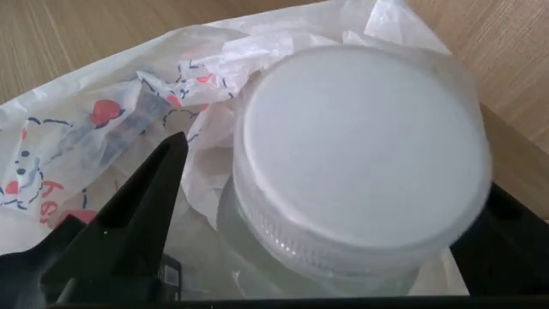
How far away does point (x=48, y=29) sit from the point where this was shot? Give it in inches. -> Approximately 13 inches
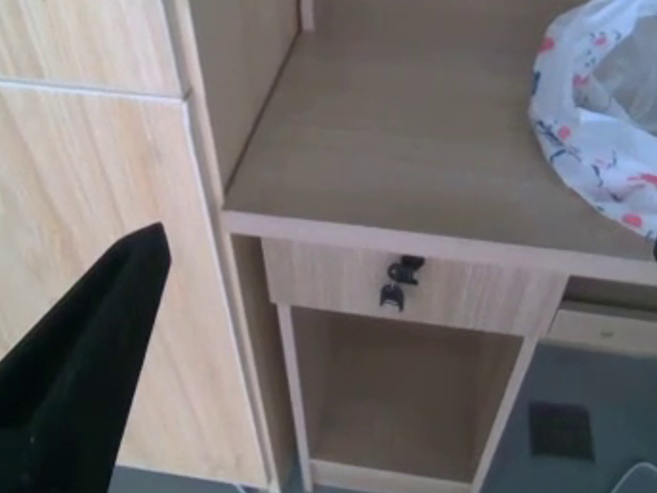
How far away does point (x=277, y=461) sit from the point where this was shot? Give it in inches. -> Approximately 34 inches
